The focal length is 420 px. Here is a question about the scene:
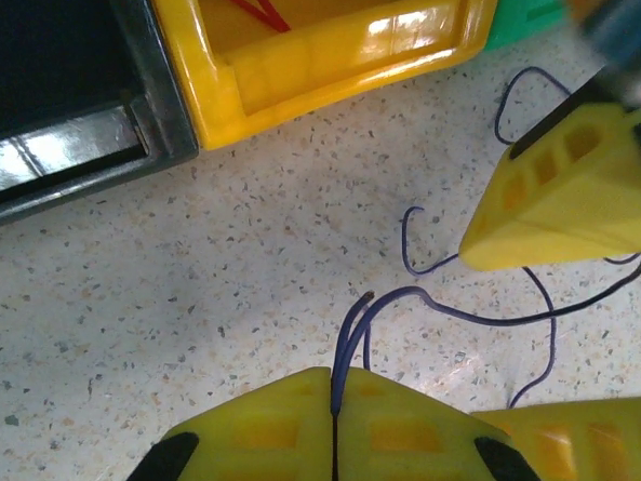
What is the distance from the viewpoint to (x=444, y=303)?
18.8 centimetres

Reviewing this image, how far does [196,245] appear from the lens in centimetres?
16.2

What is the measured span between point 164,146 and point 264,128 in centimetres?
3.3

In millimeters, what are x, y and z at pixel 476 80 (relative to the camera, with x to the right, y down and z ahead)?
(76, -78, 202)

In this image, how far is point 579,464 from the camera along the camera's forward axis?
3.24 inches

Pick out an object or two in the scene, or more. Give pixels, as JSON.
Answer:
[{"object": "doubled blue strand", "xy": [408, 292]}]

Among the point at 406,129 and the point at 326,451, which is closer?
the point at 326,451

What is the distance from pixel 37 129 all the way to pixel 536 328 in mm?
211

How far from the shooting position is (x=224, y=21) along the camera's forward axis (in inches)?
6.57

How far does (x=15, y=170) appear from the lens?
0.377 feet

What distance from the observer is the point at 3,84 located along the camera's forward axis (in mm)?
146

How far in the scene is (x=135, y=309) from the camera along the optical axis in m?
0.155

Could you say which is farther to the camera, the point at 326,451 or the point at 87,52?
the point at 87,52

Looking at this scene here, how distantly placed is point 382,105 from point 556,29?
0.114m

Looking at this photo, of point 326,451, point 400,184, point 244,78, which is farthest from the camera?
point 400,184

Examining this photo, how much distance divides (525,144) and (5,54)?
0.580 ft

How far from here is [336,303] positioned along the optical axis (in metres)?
0.175

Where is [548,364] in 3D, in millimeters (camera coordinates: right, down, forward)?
(109, 60, 199)
